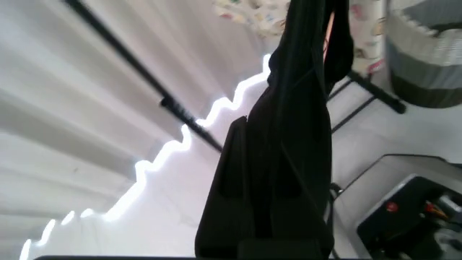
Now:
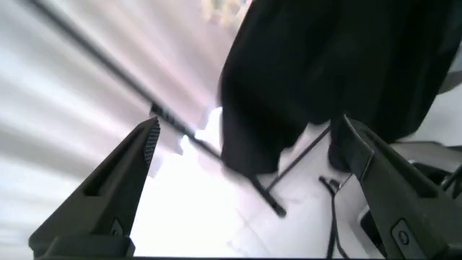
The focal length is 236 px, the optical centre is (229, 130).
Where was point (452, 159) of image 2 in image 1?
[456, 176]
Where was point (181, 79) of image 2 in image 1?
[188, 67]
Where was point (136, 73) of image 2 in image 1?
[143, 57]
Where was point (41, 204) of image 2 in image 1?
[38, 181]
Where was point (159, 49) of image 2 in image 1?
[169, 34]
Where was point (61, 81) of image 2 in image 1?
[66, 60]
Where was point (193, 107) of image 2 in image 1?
[197, 96]
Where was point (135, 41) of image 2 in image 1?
[145, 24]
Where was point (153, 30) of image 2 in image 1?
[164, 14]
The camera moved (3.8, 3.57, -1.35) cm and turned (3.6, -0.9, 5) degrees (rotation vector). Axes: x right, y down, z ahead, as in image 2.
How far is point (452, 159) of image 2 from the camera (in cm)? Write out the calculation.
Match in image 1: (456, 176)
Lens distortion: small
With the camera's turn undone = (456, 176) rotated by (-3.6, 0.9, -5) degrees = (470, 172)
Shift in x = 470 − 452 = 18 px
Pixels from centre = 470 − 229 = 241 px
Depth = (focal length × move right − pixels from centre × move ahead) ÷ shift = (236 × 3.8 − 241 × (-1.35)) ÷ 18 = (896.8 − (-325.35)) ÷ 18 = 1222.15 ÷ 18 = 67.9 cm
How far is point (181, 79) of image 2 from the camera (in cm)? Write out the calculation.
Match in image 1: (188, 67)
Lens distortion: small
With the camera's turn undone = (188, 67) rotated by (-3.6, 0.9, -5) degrees = (188, 86)
Shift in x = 188 − 181 = 7 px, too small to triangulate
Depth by eye ≈ 119.2 cm
